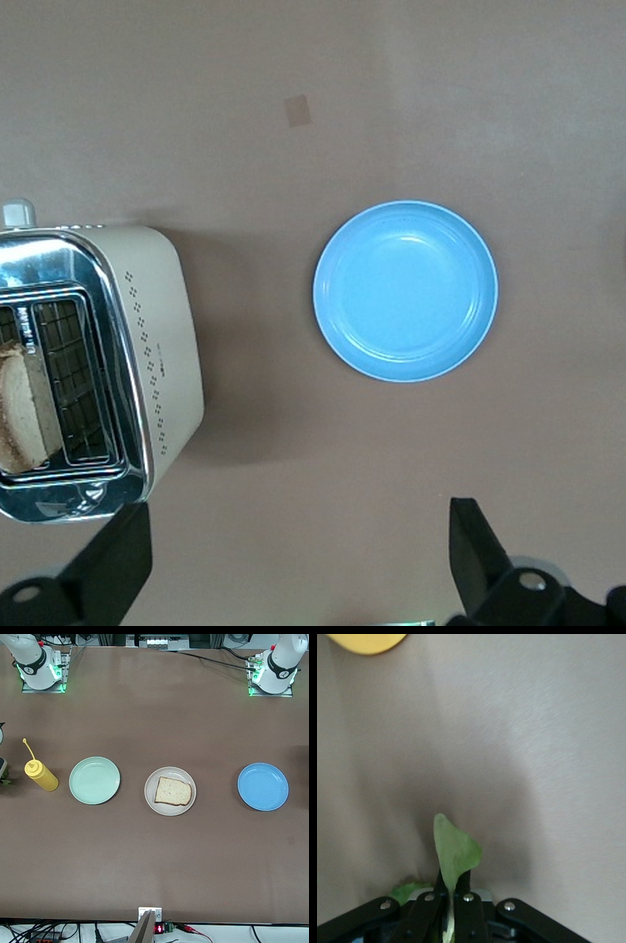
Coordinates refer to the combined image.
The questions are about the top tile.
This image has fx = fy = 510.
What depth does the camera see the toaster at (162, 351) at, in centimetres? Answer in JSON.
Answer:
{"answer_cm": 47}
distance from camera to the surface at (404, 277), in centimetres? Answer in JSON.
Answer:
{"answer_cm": 55}
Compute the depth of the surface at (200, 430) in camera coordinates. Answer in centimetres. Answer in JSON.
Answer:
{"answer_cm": 61}
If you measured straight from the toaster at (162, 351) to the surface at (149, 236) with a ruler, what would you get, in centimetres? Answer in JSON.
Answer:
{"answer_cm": 13}
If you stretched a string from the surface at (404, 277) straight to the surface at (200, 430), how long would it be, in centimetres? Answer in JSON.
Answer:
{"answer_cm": 30}
